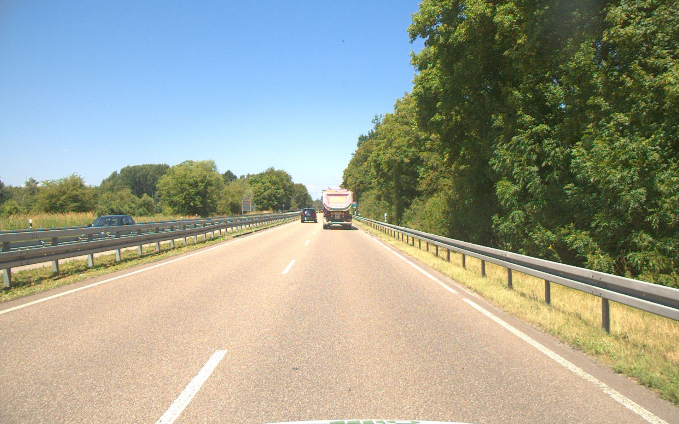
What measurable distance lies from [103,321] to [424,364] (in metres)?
4.64

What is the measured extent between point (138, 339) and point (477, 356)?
3.97 metres

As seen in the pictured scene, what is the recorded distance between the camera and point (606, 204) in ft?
43.9

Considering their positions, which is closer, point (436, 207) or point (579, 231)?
point (579, 231)

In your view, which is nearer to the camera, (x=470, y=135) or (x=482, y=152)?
(x=482, y=152)

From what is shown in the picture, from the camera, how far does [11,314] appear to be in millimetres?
8451

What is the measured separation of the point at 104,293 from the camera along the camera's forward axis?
10.6 metres

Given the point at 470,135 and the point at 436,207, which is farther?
the point at 436,207

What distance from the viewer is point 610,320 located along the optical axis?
830 cm

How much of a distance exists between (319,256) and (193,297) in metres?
9.56

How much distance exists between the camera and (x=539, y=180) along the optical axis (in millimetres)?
17656

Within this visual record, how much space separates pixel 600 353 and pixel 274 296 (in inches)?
227

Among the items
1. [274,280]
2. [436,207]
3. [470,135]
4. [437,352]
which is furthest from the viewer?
[436,207]

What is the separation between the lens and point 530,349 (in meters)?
6.49

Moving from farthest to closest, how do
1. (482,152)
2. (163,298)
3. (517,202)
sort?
(482,152) → (517,202) → (163,298)

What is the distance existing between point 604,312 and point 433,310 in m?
2.62

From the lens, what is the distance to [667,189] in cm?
1045

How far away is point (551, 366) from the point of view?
582 centimetres

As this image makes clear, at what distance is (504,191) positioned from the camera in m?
18.6

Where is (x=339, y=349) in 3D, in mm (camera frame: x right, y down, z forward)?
(-61, 1509, 6382)

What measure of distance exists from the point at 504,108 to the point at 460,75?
1.98 meters

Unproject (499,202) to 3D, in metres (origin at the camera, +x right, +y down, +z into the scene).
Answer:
(5.41, -0.19, 19.94)

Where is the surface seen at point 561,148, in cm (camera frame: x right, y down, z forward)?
(669, -178, 1768)
